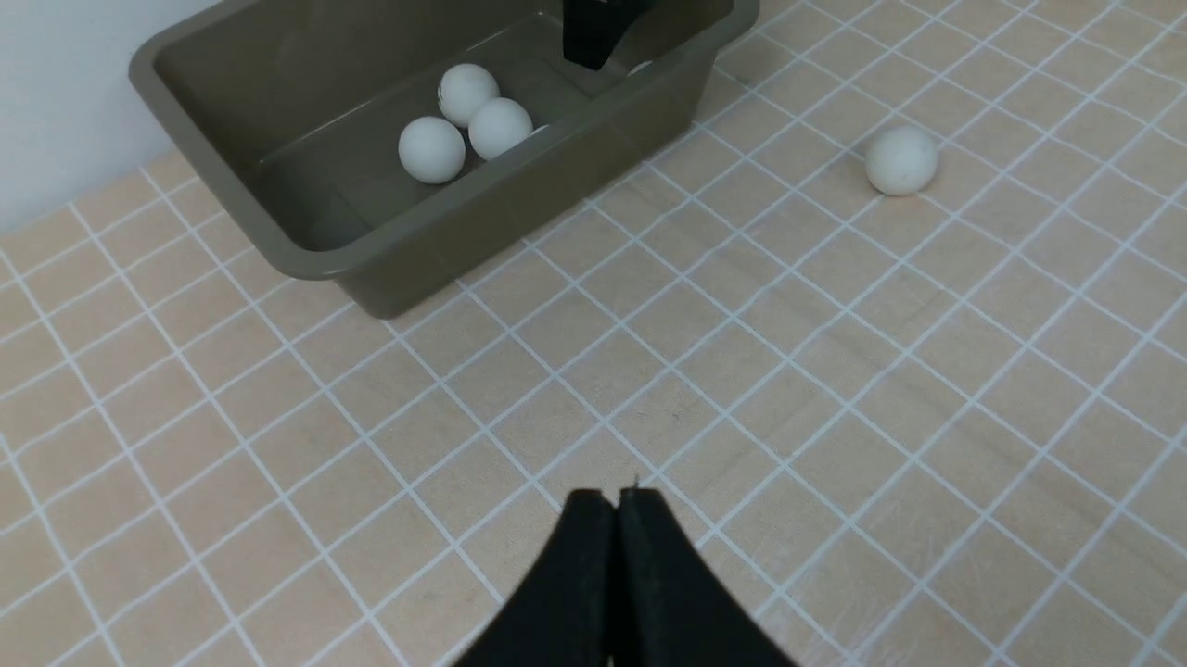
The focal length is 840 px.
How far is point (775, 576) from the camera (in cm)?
37.8
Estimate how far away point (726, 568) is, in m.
0.381
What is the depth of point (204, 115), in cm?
50.9
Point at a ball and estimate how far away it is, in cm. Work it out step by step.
Position in the image: (900, 154)
Endpoints: (901, 127), (901, 195)
Span in pixels = 195 - 127 = 68 px
Actual span ~ 3.8 cm
Distance from the camera = focal length * actual span / span in pixels = 840 * 3.8 / 68 = 46.9 cm
